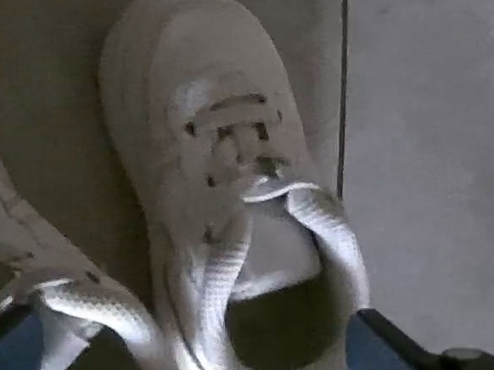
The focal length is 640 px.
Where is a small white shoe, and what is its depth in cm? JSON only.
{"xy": [258, 267], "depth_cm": 17.4}
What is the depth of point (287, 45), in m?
0.252
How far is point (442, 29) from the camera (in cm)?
27.8
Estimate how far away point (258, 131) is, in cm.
18.8
